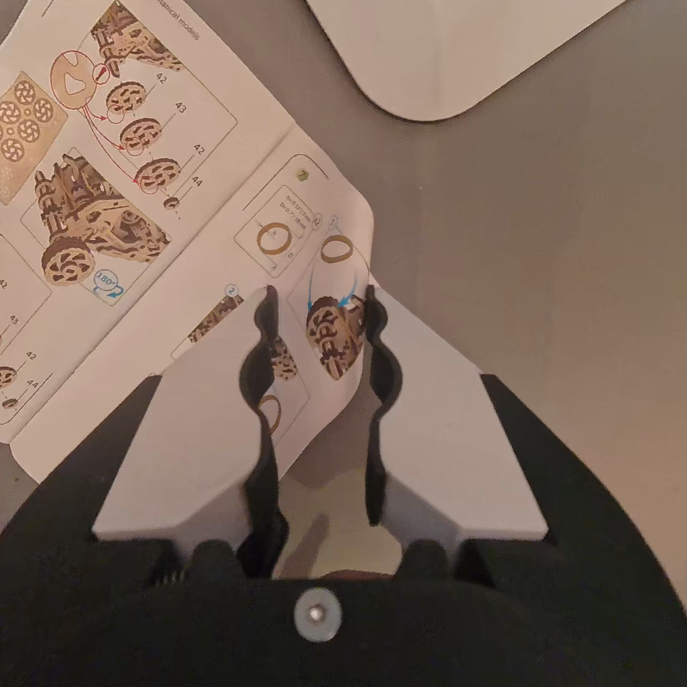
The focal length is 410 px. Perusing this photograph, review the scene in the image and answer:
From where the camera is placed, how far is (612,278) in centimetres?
16.0

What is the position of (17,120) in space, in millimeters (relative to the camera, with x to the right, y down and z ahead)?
(-115, -79, 137)

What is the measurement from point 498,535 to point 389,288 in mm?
104

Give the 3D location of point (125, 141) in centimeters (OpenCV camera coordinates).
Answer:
(-7.8, -7.2, 14.0)

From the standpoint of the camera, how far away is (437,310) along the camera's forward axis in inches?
6.23

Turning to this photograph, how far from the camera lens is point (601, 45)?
14.5 cm

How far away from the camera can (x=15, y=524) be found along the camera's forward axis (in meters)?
0.061

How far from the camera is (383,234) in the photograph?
15.2 cm

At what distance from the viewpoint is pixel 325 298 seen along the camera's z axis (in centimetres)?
13.9

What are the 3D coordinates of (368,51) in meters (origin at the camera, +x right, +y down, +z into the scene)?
(0.008, -0.101, 0.138)

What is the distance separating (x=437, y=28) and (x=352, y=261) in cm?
8.5

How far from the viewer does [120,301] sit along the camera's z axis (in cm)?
15.0

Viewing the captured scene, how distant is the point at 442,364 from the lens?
98 mm

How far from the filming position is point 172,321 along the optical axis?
0.153 meters

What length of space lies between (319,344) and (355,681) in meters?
0.107
